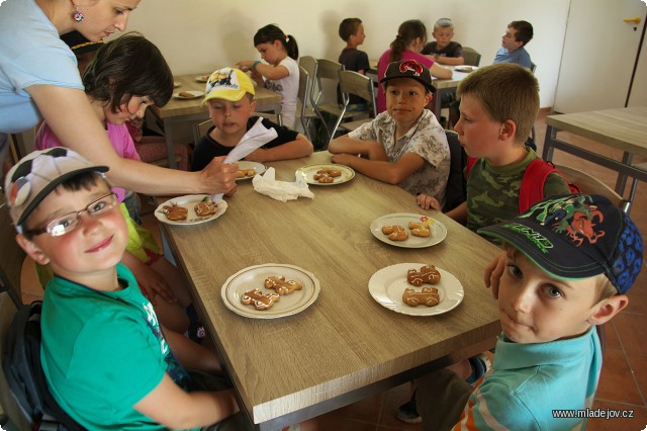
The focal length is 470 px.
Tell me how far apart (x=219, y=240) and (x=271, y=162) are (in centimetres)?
75

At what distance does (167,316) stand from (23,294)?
149cm

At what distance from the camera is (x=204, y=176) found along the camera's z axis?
64.3 inches

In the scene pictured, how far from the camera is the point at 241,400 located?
945mm

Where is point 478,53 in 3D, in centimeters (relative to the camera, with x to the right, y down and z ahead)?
(193, -202, 584)

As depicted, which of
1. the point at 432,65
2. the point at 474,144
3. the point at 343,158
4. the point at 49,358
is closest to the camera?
the point at 49,358

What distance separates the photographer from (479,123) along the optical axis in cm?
157

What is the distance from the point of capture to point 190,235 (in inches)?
57.4

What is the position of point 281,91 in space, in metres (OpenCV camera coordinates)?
(-0.36, -1.06, 4.02)

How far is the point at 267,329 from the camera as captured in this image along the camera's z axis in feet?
3.35

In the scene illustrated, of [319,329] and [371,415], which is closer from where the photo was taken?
[319,329]

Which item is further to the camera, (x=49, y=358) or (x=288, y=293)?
(x=288, y=293)

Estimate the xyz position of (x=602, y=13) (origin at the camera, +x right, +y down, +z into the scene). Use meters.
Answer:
(3.40, -2.46, 5.73)

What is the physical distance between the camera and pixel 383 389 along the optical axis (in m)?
0.98

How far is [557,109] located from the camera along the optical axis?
6562 mm

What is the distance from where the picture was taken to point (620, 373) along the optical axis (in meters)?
2.00

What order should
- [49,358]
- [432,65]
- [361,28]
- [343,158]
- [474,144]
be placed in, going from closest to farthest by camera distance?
[49,358] → [474,144] → [343,158] → [432,65] → [361,28]

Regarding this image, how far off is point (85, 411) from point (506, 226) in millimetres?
864

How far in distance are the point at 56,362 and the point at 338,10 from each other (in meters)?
4.90

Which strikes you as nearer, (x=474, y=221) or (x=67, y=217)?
(x=67, y=217)

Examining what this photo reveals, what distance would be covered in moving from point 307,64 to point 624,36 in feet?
12.4

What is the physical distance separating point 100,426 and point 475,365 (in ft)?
3.35

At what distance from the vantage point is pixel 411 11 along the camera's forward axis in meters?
5.44
